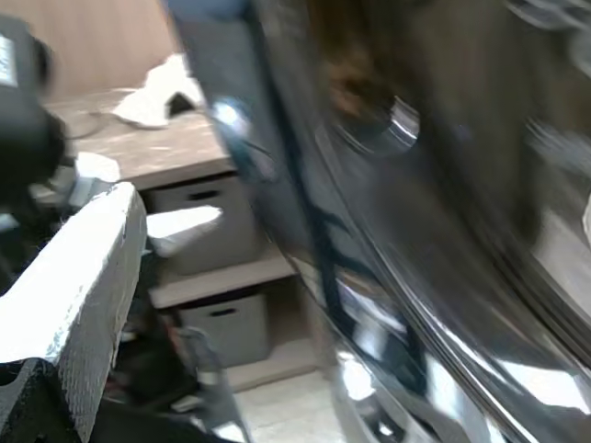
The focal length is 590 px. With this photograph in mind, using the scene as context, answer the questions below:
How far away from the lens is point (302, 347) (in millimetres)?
1926

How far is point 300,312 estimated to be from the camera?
2.021 meters

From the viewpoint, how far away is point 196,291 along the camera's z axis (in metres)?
1.681

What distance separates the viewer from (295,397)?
185.3 centimetres

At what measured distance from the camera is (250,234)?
1.624 meters

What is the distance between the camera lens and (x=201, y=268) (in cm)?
170.1

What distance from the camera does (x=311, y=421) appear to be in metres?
1.775
